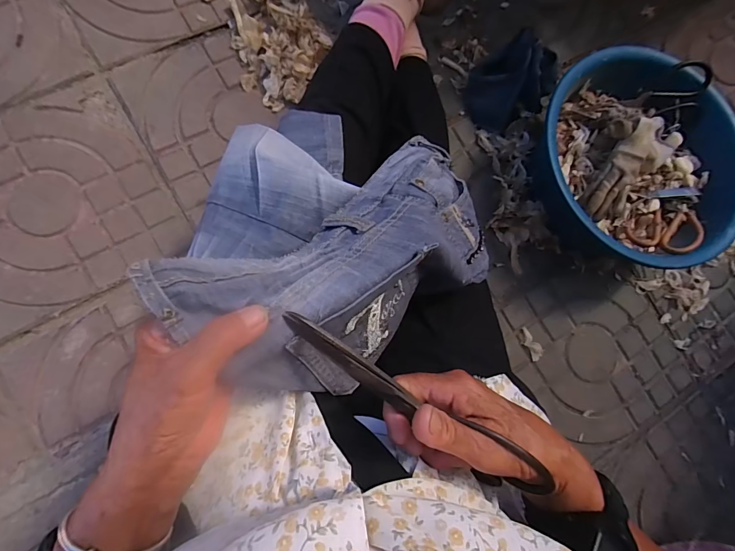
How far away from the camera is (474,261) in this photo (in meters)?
0.341

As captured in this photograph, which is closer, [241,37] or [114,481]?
[114,481]

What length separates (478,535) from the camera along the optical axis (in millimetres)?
195

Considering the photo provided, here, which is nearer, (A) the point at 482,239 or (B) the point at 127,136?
(A) the point at 482,239

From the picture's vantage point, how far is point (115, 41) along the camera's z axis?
621mm

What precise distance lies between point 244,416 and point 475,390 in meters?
0.170

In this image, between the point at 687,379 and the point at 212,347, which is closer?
the point at 212,347

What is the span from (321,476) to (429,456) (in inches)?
2.97

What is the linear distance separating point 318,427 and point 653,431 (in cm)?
58.8

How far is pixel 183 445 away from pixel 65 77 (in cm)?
65.8

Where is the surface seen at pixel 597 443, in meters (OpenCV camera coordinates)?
(0.360, 0.263, 0.574)

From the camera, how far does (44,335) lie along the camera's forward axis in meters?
0.545

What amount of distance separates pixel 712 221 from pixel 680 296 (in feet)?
0.448

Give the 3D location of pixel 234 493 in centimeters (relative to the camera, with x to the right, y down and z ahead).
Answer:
(-8.6, 14.2, 24.7)

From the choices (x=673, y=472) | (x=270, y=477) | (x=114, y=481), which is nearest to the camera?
(x=114, y=481)

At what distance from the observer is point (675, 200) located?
0.583 meters

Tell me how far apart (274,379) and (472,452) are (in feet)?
0.434

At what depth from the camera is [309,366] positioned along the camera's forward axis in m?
0.276

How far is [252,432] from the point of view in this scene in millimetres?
278

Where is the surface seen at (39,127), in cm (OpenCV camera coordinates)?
(-47.9, -21.6, 58.4)

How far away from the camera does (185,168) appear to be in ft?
1.961

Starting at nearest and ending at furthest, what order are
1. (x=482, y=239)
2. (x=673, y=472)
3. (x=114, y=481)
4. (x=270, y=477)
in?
(x=114, y=481)
(x=270, y=477)
(x=482, y=239)
(x=673, y=472)

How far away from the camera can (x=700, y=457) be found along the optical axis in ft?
1.854
